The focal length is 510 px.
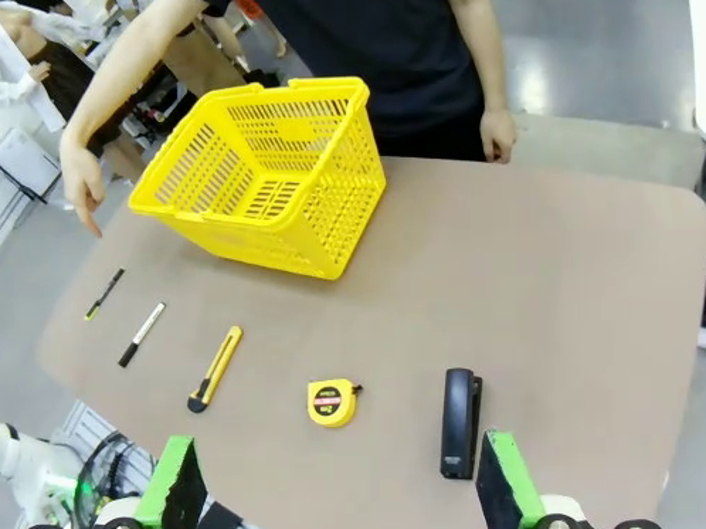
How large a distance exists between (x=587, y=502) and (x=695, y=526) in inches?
38.13

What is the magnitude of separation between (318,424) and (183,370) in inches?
10.68

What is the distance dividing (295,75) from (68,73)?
1327 mm

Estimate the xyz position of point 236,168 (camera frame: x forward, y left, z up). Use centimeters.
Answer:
(90.9, 21.1, 17.6)

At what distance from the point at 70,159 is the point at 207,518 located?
624mm

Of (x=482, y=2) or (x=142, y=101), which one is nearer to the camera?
(x=482, y=2)

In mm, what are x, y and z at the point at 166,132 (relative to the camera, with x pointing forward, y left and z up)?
(3008, 1154, 832)

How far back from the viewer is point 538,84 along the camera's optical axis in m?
2.10

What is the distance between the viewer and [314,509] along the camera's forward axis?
566 millimetres

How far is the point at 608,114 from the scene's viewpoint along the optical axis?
1855 millimetres

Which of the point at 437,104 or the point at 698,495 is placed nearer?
the point at 437,104

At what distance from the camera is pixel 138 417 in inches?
30.12

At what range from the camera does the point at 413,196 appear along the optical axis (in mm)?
771

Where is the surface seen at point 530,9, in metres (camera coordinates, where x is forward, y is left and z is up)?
(2.432, -0.959, 1.375)

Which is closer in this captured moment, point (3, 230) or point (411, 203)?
point (411, 203)

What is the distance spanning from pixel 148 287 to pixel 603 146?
65.42 inches

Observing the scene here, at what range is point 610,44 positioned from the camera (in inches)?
81.45

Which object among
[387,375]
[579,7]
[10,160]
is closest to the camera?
[387,375]

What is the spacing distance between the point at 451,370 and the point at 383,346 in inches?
5.39

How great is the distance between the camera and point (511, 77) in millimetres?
2190

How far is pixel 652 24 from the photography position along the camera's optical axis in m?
2.03

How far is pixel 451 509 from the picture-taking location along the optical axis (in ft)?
1.65

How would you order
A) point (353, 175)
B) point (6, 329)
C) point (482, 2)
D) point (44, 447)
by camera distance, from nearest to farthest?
point (353, 175) < point (482, 2) < point (44, 447) < point (6, 329)
